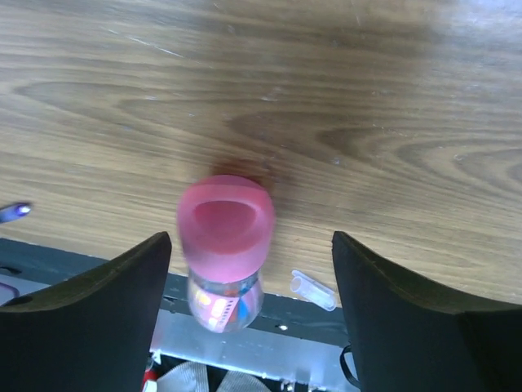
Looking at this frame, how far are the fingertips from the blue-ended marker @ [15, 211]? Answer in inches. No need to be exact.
7
